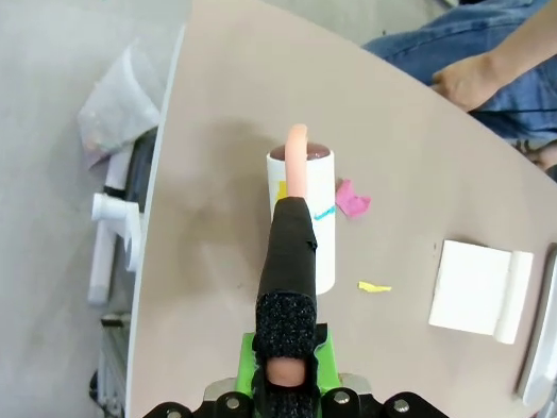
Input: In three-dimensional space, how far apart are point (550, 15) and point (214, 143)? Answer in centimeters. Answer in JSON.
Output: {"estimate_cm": 51.8}
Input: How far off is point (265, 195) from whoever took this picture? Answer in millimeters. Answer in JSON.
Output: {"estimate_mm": 297}
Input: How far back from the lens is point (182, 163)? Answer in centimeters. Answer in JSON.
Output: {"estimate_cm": 26.0}
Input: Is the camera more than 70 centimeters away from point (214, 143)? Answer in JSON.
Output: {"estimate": false}
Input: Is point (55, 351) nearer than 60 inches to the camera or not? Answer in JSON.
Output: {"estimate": true}
